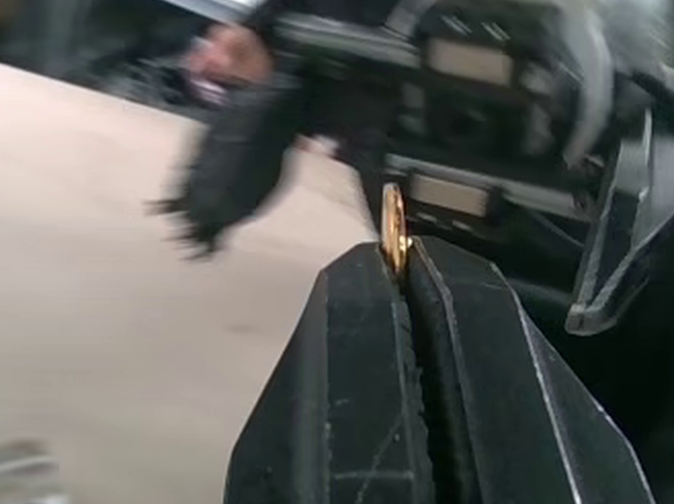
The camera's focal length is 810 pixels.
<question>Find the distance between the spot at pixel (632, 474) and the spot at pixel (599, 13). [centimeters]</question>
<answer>16.2 centimeters</answer>
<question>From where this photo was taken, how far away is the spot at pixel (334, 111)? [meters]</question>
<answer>0.211 meters</answer>
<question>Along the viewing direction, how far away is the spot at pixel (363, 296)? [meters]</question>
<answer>0.077 meters</answer>
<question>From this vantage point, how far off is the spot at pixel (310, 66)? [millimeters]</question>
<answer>208 millimeters</answer>
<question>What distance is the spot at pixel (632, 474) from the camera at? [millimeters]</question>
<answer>62 millimeters</answer>
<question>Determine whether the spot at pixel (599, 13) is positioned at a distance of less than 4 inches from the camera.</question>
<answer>Nope</answer>
